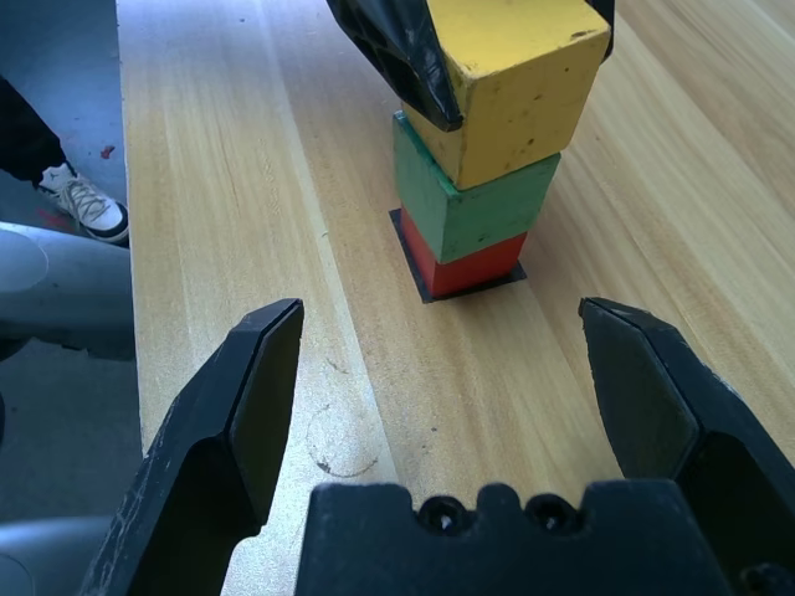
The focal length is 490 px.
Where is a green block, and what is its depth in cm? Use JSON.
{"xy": [466, 205], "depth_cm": 16.1}
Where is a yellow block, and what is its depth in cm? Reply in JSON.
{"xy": [512, 78], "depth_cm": 12.4}
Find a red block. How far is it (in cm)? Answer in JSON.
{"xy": [462, 263], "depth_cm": 19.7}
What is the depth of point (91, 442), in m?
0.873
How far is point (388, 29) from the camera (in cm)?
12.1
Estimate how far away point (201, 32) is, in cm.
29.7
